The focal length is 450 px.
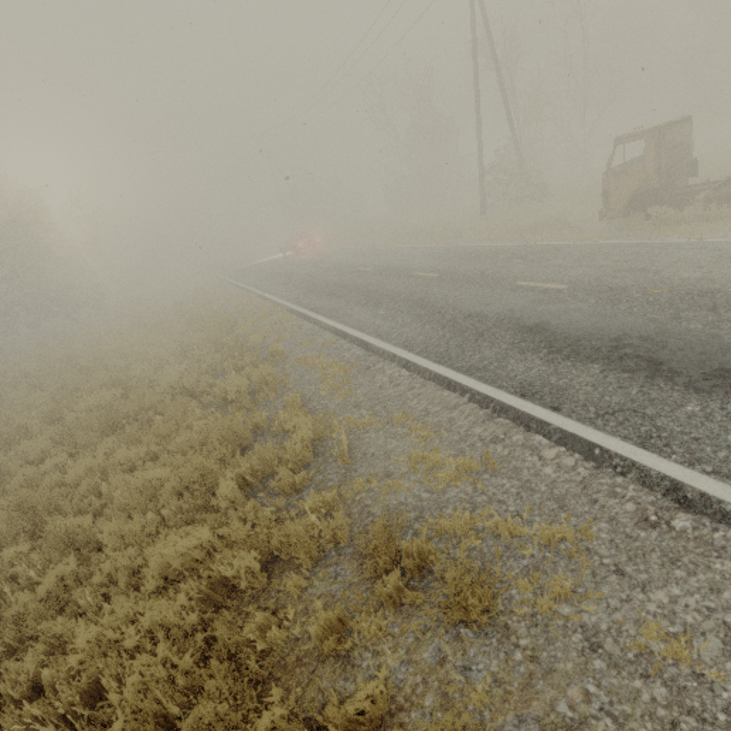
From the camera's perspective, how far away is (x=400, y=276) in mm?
15216

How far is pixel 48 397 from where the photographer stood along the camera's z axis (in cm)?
1347

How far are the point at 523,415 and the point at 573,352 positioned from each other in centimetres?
166

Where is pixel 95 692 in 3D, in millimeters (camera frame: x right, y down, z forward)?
(-2379, 2887, 3926)

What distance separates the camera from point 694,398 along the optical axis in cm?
477

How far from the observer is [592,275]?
374 inches

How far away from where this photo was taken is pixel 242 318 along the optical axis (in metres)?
17.8

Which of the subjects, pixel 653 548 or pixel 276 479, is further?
pixel 276 479

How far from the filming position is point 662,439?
439 cm

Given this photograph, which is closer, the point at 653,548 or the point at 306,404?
the point at 653,548

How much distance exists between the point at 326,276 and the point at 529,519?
16.9 m

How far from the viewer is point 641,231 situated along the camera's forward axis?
1283cm

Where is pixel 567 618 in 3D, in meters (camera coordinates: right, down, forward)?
(1.48, 1.85, 3.17)

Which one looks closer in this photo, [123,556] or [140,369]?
[123,556]

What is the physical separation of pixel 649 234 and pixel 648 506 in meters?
11.1

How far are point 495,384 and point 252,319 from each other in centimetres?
1204

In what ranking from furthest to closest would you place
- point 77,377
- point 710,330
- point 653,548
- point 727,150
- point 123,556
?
point 727,150 → point 77,377 → point 710,330 → point 123,556 → point 653,548

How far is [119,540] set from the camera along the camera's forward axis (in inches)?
208

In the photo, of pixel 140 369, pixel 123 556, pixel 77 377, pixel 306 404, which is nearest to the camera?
pixel 123 556

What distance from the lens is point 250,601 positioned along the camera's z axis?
441 cm

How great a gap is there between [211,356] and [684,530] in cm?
1059
